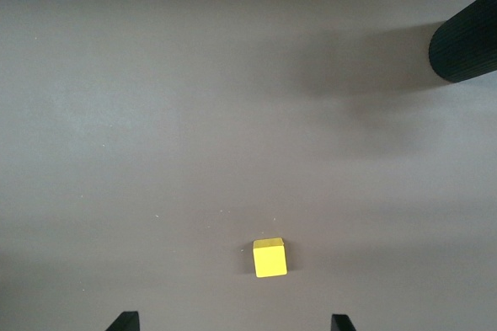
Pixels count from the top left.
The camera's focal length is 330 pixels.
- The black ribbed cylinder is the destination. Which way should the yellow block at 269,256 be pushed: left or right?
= right
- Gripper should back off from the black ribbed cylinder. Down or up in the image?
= down
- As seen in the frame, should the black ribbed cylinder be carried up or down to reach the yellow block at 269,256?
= down
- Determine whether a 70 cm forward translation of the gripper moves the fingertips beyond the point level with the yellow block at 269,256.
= yes
